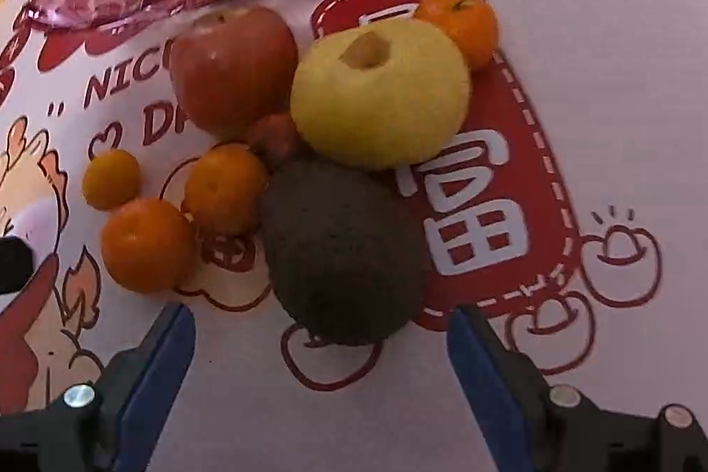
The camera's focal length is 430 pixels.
**Question:** Which sits closer to the frame's right border: the dark avocado at (344, 249) or the red apple at (231, 72)?
**Answer:** the dark avocado

**Question:** Suppose the dark avocado at (344, 249) and the red apple at (231, 72) swapped spots. In the image, which side of the dark avocado at (344, 249) would the red apple at (231, 72) then be on: left or right?
**Answer:** right

